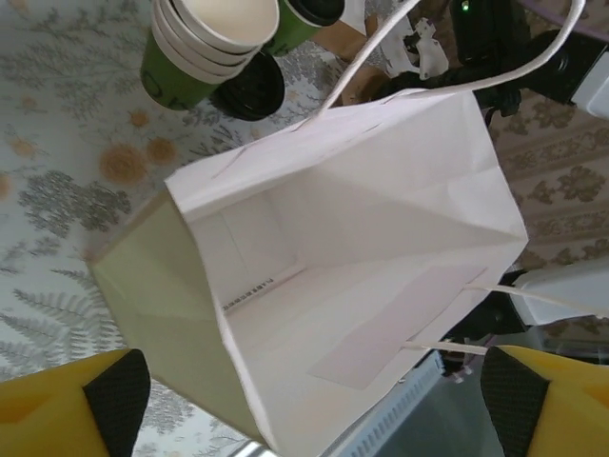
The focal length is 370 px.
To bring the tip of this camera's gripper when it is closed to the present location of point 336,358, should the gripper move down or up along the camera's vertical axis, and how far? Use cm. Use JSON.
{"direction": "down", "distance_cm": 3.8}

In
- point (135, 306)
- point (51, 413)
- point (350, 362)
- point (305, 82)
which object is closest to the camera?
point (51, 413)

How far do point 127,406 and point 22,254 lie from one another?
0.292 m

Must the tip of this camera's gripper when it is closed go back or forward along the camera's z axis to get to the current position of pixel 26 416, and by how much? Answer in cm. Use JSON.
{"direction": "back", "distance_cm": 2.9}

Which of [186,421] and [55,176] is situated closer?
[55,176]

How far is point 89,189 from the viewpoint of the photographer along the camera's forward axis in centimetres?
34.1

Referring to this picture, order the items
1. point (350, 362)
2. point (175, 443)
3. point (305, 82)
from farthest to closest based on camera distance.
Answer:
1. point (305, 82)
2. point (175, 443)
3. point (350, 362)

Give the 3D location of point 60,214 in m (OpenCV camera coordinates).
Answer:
(-0.218, -0.013, 0.323)

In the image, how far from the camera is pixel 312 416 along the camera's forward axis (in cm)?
16.5

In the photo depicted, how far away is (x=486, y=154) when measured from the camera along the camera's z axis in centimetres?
24.5

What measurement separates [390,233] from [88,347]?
0.284 metres

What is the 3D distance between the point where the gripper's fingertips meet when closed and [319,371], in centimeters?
11.5

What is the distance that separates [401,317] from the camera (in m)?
0.222

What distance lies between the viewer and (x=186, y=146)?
0.403 m

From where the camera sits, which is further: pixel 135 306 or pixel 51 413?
pixel 135 306

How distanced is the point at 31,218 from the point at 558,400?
373 mm

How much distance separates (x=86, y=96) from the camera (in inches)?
13.86

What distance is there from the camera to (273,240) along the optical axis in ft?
1.469

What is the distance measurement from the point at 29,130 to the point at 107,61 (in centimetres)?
10.5

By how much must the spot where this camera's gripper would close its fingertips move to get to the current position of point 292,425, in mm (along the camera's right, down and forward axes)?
(-9, 52, 70)

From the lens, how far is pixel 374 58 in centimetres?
62.8

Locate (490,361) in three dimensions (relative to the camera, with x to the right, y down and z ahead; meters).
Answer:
(0.045, 0.033, 0.091)

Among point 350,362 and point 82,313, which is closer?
point 350,362

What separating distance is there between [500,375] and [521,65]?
402mm

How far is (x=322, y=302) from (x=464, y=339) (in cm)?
33.4

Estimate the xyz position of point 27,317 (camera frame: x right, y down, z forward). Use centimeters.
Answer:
(-22.8, 7.2, 29.8)

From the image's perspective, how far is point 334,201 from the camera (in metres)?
0.375
